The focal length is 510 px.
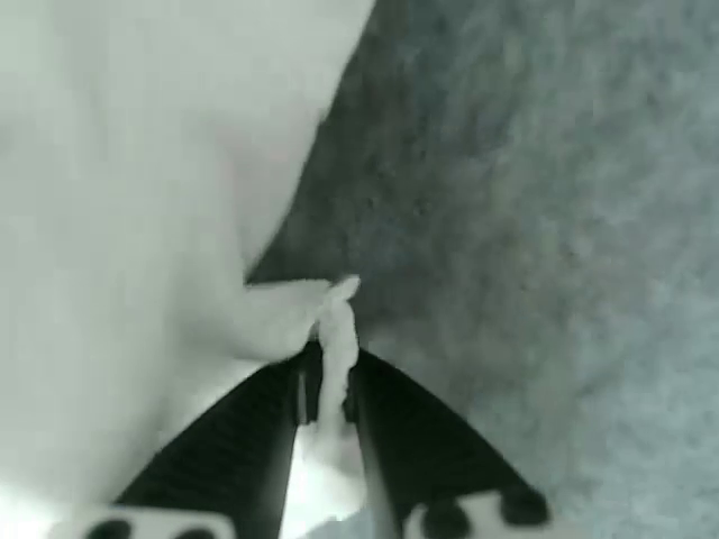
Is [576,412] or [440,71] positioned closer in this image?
[440,71]

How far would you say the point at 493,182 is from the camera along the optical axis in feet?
0.357

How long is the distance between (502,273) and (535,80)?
4.5 centimetres

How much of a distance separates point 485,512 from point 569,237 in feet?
0.207

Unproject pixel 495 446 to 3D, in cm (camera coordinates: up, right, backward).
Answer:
(-5.5, 4.4, -16.0)

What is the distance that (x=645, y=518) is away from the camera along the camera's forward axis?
0.626 ft

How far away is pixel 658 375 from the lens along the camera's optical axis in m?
0.147

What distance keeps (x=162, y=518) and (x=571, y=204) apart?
0.105 metres

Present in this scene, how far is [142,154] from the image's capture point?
4.58 inches

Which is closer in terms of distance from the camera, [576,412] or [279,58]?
[279,58]

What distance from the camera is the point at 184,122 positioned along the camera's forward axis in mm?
116

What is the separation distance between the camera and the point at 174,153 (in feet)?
0.388

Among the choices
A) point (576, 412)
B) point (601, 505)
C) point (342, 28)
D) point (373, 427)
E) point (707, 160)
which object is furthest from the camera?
point (601, 505)

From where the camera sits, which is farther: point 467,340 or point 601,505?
point 601,505

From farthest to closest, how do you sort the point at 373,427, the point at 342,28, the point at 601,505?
the point at 601,505, the point at 373,427, the point at 342,28

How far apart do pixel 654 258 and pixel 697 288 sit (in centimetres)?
1.8

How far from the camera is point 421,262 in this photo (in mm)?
119

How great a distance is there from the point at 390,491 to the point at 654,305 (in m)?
0.083

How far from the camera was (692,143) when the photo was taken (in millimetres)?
107

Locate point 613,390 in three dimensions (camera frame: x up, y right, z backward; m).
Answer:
(-0.035, 0.075, -0.150)

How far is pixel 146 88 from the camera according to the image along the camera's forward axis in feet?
0.363

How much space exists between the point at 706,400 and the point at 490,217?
0.102 m

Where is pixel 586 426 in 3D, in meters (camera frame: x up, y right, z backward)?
(-0.048, 0.071, -0.157)
